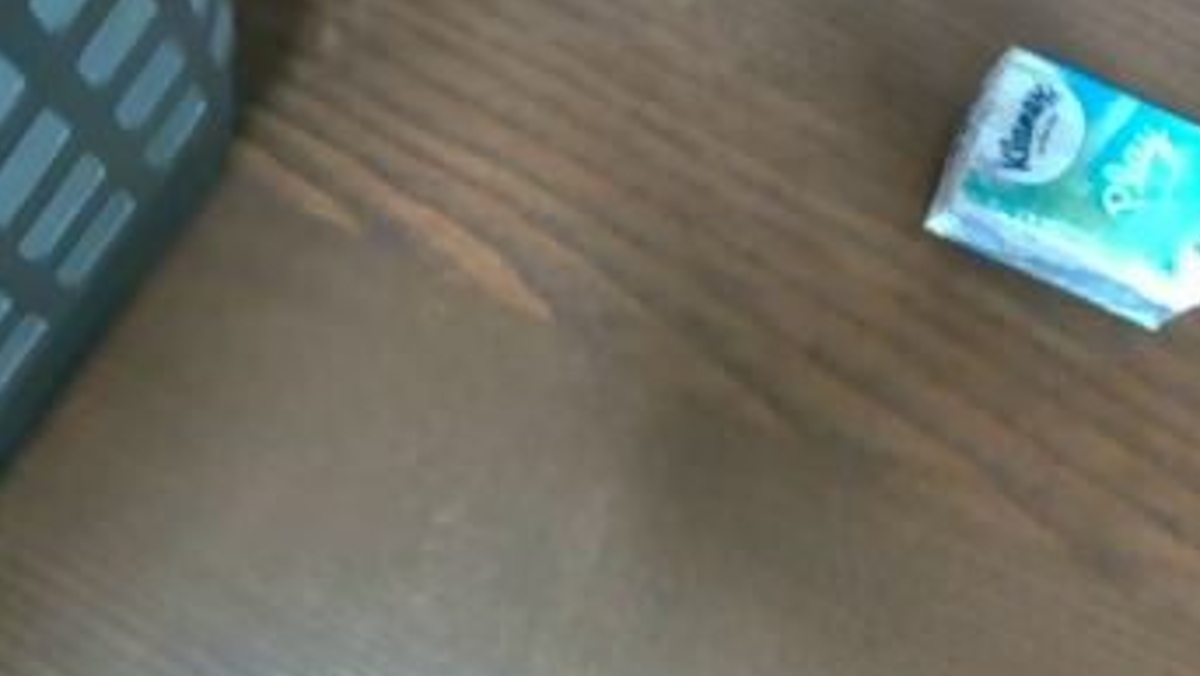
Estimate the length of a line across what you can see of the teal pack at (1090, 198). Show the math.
Actual size ≈ 5.2 cm
Endpoints: (1054, 281), (1134, 98)
Size in the image = sqrt((1134 - 1054)^2 + (281 - 98)^2) = 200 px
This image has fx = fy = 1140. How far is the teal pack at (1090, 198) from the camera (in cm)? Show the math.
Distance from the camera = focal length * actual size / size in the image = 1140 * 5.2 / 200 = 29.6 cm
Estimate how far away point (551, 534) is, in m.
0.321
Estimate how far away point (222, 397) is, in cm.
32.4
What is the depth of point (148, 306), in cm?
32.7
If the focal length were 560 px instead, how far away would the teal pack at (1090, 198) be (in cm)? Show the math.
Distance from the camera = focal length * actual size / size in the image = 560 * 5.2 / 200 = 14.6 cm
